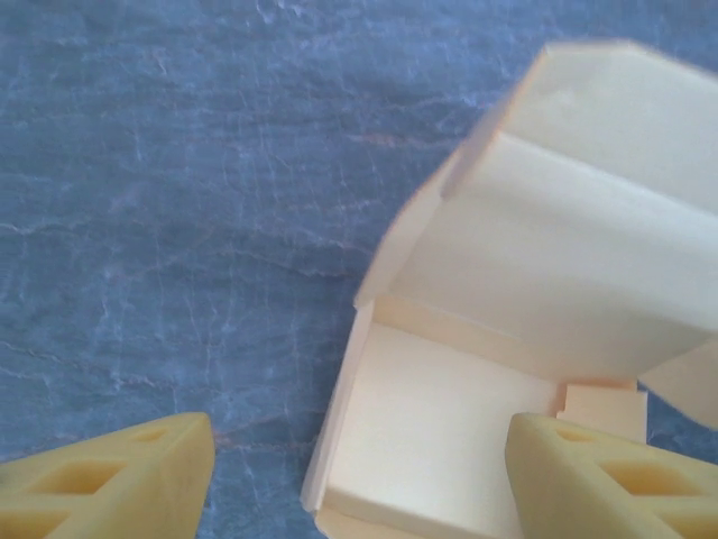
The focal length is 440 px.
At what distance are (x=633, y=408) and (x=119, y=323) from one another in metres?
0.270

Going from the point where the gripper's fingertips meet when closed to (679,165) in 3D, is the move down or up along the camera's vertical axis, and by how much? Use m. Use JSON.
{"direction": "up", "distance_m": 0.065}

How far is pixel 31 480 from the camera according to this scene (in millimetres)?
64

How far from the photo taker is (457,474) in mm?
234

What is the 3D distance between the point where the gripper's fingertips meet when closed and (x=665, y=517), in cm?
5.4

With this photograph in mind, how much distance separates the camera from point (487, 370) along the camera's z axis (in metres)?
0.257

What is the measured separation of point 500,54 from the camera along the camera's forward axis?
0.353 metres

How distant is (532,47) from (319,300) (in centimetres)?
28.4

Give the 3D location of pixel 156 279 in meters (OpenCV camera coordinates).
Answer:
(-0.108, 0.005, 0.240)

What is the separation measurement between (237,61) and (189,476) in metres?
0.289

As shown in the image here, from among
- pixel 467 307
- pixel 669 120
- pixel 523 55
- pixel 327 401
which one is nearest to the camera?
pixel 669 120

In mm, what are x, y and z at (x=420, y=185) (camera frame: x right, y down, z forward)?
(44, -56, 295)

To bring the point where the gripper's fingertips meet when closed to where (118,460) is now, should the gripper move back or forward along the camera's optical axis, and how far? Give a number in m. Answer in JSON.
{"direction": "back", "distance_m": 0.023}

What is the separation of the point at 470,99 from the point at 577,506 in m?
0.315

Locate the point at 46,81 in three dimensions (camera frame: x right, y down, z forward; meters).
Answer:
(-0.189, -0.116, 0.269)

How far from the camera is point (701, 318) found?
0.174m

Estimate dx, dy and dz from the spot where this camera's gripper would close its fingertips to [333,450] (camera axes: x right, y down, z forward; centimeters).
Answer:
(-1.0, 4.2, 9.4)

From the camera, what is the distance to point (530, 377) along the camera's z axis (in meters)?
0.260

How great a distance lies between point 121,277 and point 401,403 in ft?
0.545

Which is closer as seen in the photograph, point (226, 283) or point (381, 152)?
point (226, 283)

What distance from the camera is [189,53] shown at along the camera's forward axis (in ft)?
0.970

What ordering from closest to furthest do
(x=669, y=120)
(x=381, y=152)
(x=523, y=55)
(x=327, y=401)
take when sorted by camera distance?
(x=669, y=120)
(x=327, y=401)
(x=381, y=152)
(x=523, y=55)

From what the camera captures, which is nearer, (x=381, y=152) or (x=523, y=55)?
(x=381, y=152)

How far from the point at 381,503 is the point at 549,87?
0.202m

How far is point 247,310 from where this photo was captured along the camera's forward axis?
0.244 metres

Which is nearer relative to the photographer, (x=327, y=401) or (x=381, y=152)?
(x=327, y=401)

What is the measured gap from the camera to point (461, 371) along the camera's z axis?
25.4cm
